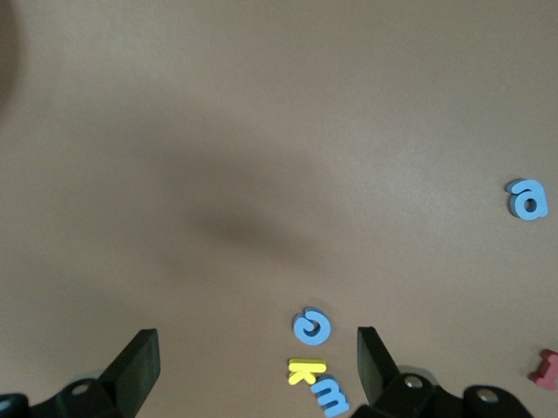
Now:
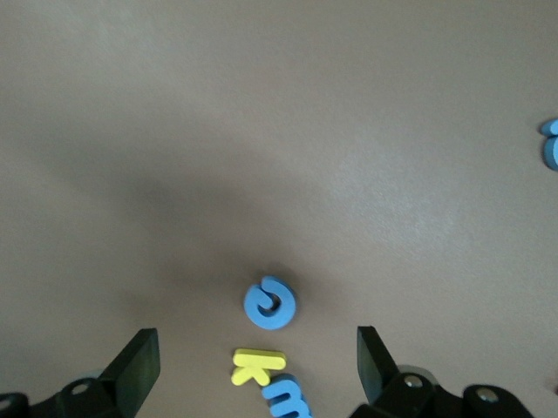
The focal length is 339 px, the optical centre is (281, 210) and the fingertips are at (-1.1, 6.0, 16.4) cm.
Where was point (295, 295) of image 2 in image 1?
[330, 319]
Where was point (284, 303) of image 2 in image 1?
[322, 326]
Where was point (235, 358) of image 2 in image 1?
[290, 366]
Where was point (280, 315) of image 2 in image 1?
[320, 334]
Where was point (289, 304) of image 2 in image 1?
[325, 326]
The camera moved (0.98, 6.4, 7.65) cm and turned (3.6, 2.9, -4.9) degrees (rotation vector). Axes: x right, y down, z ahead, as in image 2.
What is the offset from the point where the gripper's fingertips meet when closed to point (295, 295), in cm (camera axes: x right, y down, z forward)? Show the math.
Match in image 1: (330, 319)
Lens distortion: small
Without the rotation = (330, 319) rotated by (-3.6, -2.9, 4.9) degrees = (303, 345)
Shift in y = 345 - 295 = 50 px
Pixels from centre = 345 - 210 = 135 px
Depth = (focal length * move down - pixels from centre * move ahead) / shift = (339 * 6.4 - 135 * 7.65) / 50 = (2169.6 - 1032.75) / 50 = 1136.85 / 50 = 22.7 cm
Right of the camera = (x - centre x) * depth / focal length = (295 - 281) * 22.7 / 339 = 0.9 cm
Down from the camera = (y - centre y) * depth / focal length = (295 - 210) * 22.7 / 339 = 5.7 cm
From the fingertips = (right, down, depth) - fingertips = (0.9, 5.7, 22.7) - (-1.1, 6.0, 16.4) = (2.0, -0.3, 6.3) cm
Between the fingers? no
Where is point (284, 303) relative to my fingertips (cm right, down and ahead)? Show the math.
Match in image 1: (322, 326)
Lens distortion: small
Without the rotation = (322, 326) rotated by (-3.6, -2.9, 4.9) degrees = (294, 352)
Shift in y = 352 - 303 = 49 px
Pixels from centre = 352 - 210 = 142 px
Depth = (focal length * move down - pixels from centre * move ahead) / shift = (339 * 6.4 - 142 * 7.65) / 49 = (2169.6 - 1086.3) / 49 = 1083.3 / 49 = 22.1 cm
Right of the camera = (x - centre x) * depth / focal length = (284 - 281) * 22.1 / 339 = 0.2 cm
Down from the camera = (y - centre y) * depth / focal length = (303 - 210) * 22.1 / 339 = 6.1 cm
From the fingertips = (right, down, depth) - fingertips = (0.2, 6.1, 22.1) - (-1.1, 6.0, 16.4) = (1.3, 0.1, 5.7) cm
Between the fingers? no
